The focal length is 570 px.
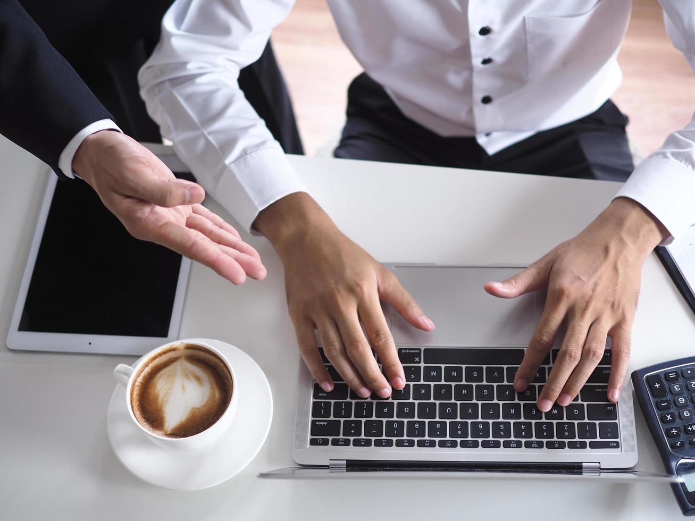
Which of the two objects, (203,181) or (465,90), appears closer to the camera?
(203,181)

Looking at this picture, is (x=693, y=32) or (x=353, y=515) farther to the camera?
(x=693, y=32)

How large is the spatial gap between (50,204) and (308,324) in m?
0.47

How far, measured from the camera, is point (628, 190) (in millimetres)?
796

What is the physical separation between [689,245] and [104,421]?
83 centimetres

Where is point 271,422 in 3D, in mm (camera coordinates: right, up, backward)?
(-96, -208, -730)

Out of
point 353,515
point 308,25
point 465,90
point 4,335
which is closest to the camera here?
point 353,515

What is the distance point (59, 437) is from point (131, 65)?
2.45 feet

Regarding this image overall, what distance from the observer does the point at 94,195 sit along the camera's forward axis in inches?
35.5

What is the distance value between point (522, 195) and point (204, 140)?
1.63ft

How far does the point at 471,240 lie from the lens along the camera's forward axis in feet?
2.74

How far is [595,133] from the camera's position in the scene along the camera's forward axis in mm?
1134

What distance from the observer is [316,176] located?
91 cm

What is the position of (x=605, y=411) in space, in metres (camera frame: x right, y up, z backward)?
(0.31, -0.18, -0.68)

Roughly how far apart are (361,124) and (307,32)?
3.63 ft

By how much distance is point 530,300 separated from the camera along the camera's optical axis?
2.50 ft

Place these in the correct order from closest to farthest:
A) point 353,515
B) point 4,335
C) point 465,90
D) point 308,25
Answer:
point 353,515, point 4,335, point 465,90, point 308,25

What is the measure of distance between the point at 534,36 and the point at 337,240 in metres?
0.51

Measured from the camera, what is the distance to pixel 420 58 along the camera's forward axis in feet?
3.47

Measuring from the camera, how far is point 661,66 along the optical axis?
2.00m

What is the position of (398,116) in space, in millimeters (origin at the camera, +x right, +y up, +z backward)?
(111, 312, -1228)

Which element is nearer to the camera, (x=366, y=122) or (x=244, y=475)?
(x=244, y=475)

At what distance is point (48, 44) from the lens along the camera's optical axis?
81 centimetres
